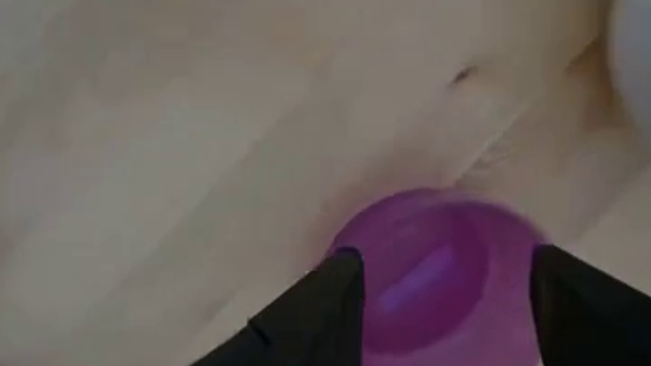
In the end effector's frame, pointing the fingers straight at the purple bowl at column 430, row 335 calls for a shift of 0.2 inches right and 5.1 inches down.
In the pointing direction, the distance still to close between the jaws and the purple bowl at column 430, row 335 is 6.3 inches.
